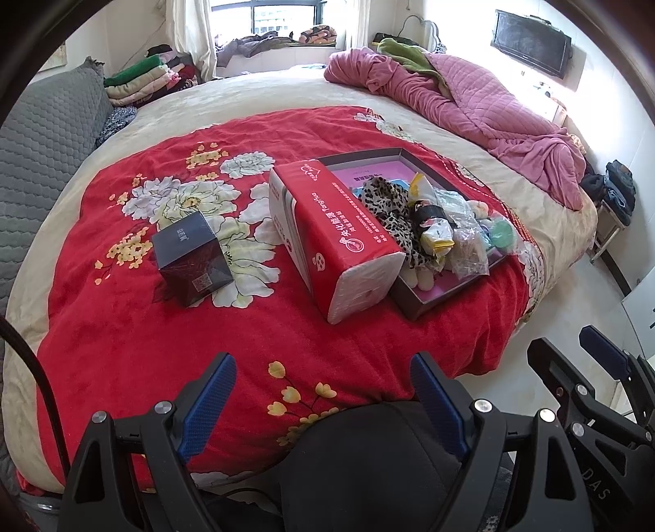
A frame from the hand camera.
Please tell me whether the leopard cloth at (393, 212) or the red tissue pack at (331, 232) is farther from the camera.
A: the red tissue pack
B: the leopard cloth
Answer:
B
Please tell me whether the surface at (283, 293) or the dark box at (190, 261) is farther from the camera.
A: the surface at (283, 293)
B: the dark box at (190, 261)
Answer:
A
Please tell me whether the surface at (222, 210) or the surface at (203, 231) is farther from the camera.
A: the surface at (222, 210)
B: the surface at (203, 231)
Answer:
A
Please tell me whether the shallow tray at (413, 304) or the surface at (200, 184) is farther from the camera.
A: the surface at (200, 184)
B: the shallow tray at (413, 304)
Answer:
A
